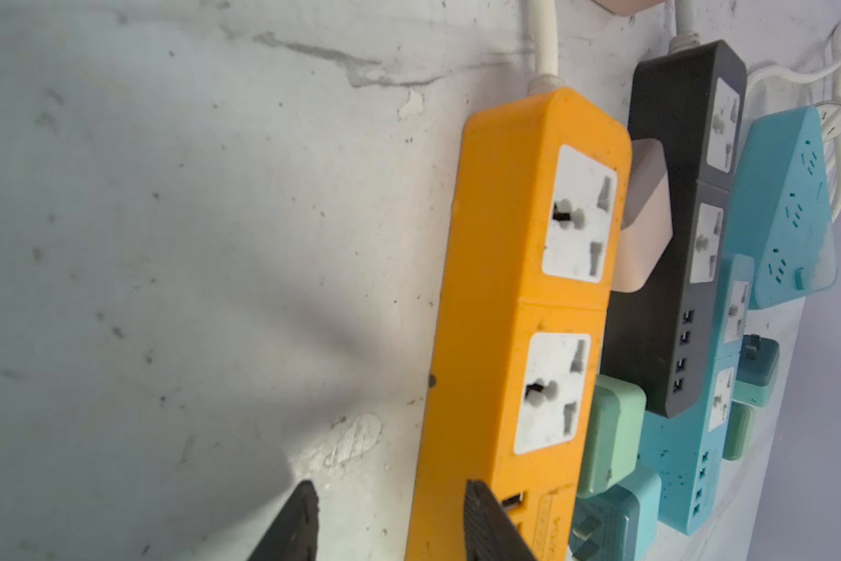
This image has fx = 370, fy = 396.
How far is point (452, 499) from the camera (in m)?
0.115
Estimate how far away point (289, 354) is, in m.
0.098
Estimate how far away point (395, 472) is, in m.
0.124
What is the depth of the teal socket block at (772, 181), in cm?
26.3
